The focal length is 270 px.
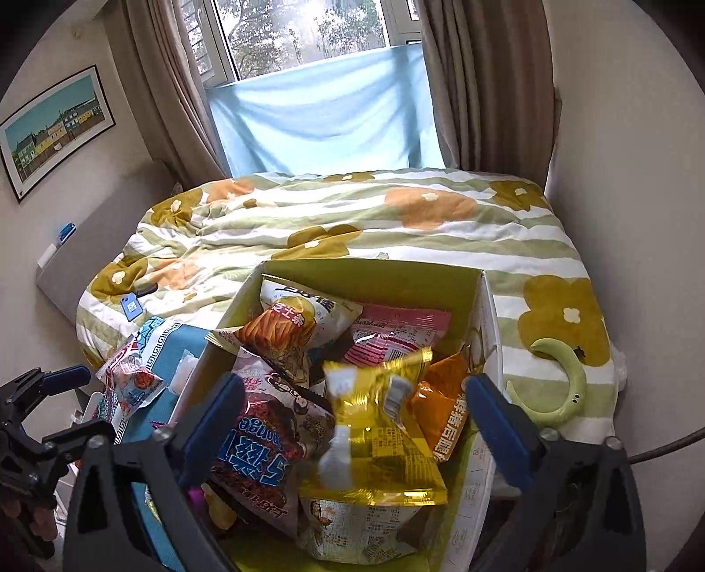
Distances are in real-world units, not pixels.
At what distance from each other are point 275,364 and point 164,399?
309mm

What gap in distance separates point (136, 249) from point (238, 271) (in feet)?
1.955

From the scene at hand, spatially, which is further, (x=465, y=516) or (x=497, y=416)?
(x=465, y=516)

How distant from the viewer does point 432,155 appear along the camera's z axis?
1198mm

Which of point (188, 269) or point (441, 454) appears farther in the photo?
point (188, 269)

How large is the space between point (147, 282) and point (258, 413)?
40.92 inches

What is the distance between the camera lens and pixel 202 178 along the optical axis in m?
1.277

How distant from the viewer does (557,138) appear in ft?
2.391

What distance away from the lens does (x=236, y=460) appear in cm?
12.7

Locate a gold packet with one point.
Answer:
(379, 440)

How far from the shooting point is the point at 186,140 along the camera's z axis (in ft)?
3.485

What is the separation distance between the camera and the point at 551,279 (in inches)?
20.88

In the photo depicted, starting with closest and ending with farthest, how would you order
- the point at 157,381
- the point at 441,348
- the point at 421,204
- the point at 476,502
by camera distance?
the point at 476,502, the point at 441,348, the point at 157,381, the point at 421,204

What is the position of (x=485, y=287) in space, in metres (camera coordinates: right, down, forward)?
(0.117, -0.012, 0.221)

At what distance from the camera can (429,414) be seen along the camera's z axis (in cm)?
18.6

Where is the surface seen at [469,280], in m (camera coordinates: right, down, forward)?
(0.113, -0.020, 0.247)

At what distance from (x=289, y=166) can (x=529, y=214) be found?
1.229 meters

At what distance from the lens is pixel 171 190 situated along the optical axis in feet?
4.181
